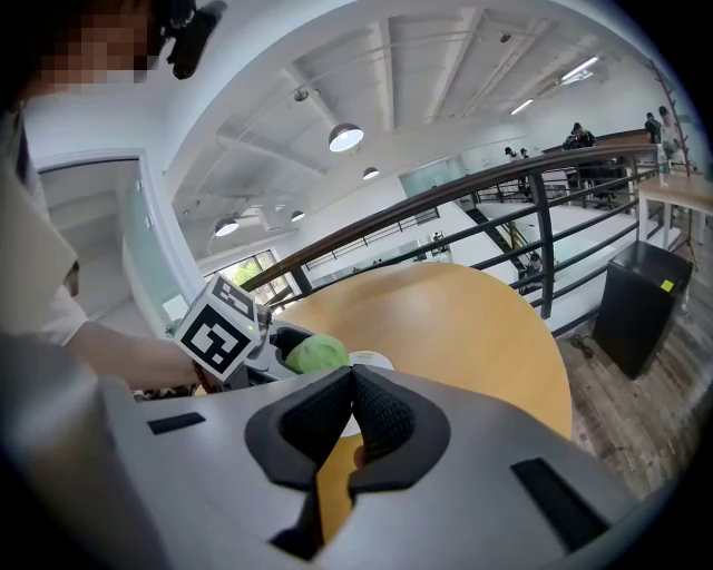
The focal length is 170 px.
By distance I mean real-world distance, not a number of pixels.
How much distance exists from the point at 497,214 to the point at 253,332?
20.483 feet

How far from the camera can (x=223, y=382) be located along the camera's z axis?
0.128 m

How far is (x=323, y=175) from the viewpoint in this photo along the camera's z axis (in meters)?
5.603

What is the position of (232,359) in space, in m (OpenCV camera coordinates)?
(-0.117, 0.074, 0.128)

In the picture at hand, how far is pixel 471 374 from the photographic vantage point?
17.2cm

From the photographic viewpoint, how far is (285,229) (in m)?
6.489

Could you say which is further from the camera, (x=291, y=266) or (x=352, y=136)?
(x=352, y=136)

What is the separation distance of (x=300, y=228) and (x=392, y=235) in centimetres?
388.6

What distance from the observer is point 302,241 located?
699.9cm

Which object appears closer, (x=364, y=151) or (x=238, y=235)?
(x=238, y=235)

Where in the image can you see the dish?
(370,362)

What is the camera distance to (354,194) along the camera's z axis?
6115 millimetres

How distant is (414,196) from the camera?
0.680 m

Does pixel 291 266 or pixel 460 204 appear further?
pixel 460 204

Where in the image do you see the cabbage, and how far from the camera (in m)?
[313, 355], 0.203 m

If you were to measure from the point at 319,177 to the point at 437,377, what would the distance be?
6.966 metres

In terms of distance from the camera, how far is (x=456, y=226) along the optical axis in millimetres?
4246

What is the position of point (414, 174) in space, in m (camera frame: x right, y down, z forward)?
(2.237, -4.112, 5.679)

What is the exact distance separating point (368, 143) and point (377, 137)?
1.225ft
